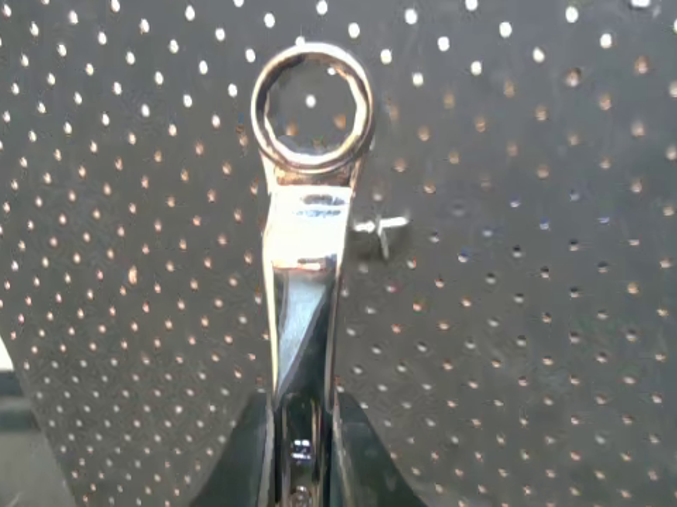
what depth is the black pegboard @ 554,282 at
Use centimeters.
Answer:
24.0cm
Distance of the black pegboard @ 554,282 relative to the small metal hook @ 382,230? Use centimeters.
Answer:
8.9cm
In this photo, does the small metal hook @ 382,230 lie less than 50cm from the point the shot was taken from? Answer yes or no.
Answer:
Yes
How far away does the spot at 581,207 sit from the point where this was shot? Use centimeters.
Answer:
22.6cm
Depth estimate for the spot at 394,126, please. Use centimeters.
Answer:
22.2cm
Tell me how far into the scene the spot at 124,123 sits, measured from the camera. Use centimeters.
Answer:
23.7cm
